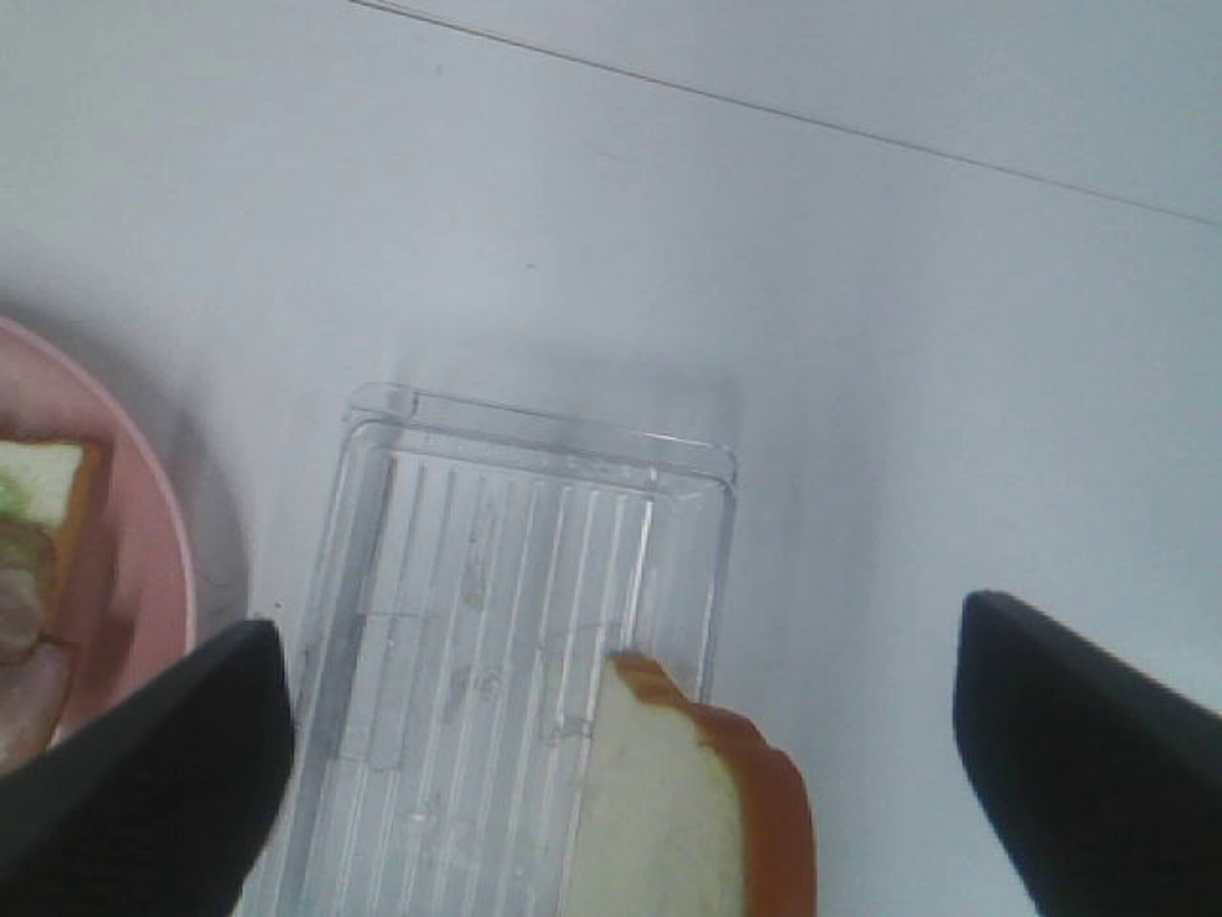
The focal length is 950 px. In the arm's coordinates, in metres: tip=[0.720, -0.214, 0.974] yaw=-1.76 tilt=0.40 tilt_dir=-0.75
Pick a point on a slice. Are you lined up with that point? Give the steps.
Slice: at (694, 830)
Spot straight below the gripper: (454, 492)
Gap right in the image ≈ 0.054 m
Gap up in the image ≈ -0.080 m
Image right, in the arm's axes = (cos(yaw), sin(yaw)) = (cos(-1.76), sin(-1.76)) = (-0.188, -0.982)
Image up, in the arm's axes = (-sin(yaw), cos(yaw)) = (0.982, -0.188)
Move = gap right · image right + gap up · image up = 0.054 · (-0.188, -0.982) + (-0.080) · (0.982, -0.188) = (-0.089, -0.038) m
Goal = tip + move = (0.720, -0.214) + (-0.089, -0.038) = (0.631, -0.252) m
Distance to move = √((-0.089)² + (-0.038)²) = 0.097 m
Lined up (within 0.02 m)? 0.097 ≥ 0.02, so no
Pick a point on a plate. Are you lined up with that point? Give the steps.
Plate: at (128, 597)
Spot straight below the gripper: (454, 492)
Gap right in the image ≈ -0.107 m
Gap up in the image ≈ -0.031 m
Image right, in the arm's axes = (cos(yaw), sin(yaw)) = (cos(-1.76), sin(-1.76)) = (-0.188, -0.982)
Image up, in the arm's axes = (-sin(yaw), cos(yaw)) = (0.982, -0.188)
Move = gap right · image right + gap up · image up = -0.107 · (-0.188, -0.982) + (-0.031) · (0.982, -0.188) = (-0.010, 0.111) m
Goal = tip + move = (0.720, -0.214) + (-0.010, 0.111) = (0.710, -0.103) m
Distance to move = √((-0.010)² + 0.111²) = 0.111 m
Lined up (within 0.02 m)? 0.111 ≥ 0.02, so no
